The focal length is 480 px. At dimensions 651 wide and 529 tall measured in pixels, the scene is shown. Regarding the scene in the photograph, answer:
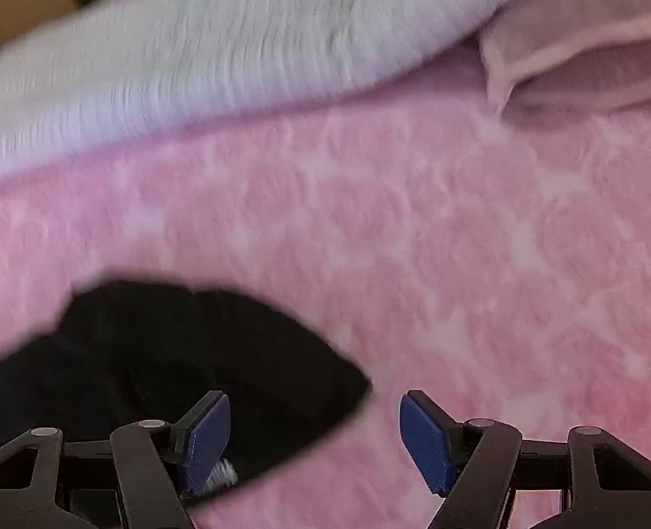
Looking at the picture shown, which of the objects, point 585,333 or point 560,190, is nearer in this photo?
point 585,333

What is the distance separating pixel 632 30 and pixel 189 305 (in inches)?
28.53

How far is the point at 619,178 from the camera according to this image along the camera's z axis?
1.929 feet

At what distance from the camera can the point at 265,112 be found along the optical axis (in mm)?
780

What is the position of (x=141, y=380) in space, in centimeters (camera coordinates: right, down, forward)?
(-23.1, 14.5, 57.3)

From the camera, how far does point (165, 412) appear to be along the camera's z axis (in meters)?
0.537

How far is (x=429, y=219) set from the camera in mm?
627

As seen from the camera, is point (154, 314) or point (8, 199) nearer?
point (154, 314)

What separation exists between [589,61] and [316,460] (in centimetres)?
63.8

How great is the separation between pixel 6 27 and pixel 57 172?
6.424 feet

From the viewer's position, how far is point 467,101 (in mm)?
747

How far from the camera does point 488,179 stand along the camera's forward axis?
643 millimetres

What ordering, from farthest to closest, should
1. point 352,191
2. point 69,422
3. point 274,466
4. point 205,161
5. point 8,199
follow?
point 8,199, point 205,161, point 352,191, point 69,422, point 274,466

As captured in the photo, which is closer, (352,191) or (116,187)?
(352,191)

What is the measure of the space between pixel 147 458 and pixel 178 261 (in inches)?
25.08

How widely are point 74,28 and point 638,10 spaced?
1.386 metres

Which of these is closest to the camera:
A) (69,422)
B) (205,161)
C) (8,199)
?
(69,422)

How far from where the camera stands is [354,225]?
650 mm

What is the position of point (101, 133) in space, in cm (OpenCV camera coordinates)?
(-41.1, -24.6, 81.4)

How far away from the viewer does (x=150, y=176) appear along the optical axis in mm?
830

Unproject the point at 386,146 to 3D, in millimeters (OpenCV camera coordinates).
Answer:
(93, -178, 723)

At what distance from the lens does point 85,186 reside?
86.9 cm

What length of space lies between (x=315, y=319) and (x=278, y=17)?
2.029 feet
